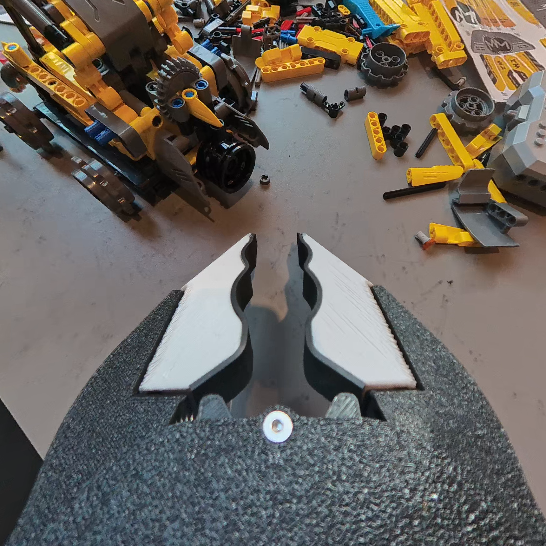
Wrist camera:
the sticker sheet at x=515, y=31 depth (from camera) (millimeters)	231
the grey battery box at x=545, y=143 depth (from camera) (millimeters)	154
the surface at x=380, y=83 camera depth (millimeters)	208
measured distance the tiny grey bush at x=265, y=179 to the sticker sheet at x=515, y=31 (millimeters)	295
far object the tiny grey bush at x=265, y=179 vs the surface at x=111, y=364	tiny grey bush at x=265, y=179
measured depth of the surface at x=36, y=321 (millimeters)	153
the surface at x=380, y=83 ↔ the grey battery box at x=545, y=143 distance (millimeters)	125
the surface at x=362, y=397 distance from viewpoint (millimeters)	64
